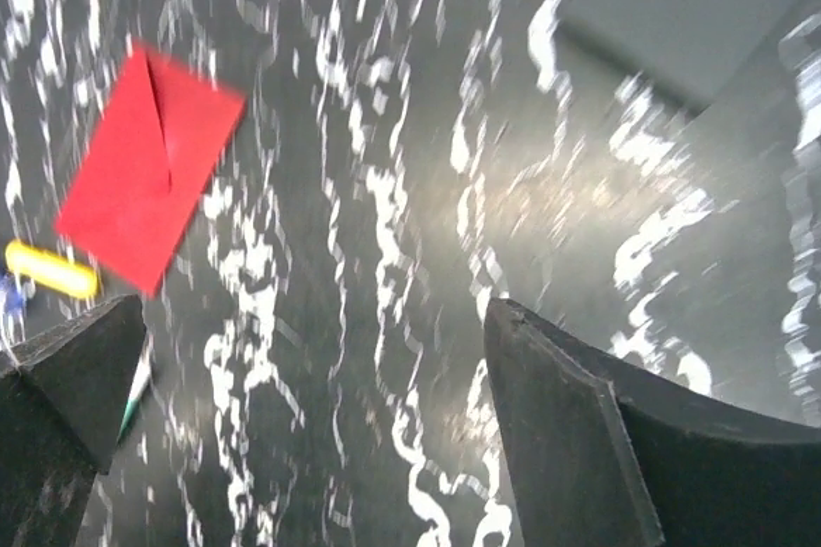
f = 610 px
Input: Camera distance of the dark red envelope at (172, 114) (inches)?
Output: Estimated at 18.1 inches.
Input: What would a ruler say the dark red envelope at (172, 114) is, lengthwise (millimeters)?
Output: I make the dark red envelope at (172, 114) about 164 millimeters.
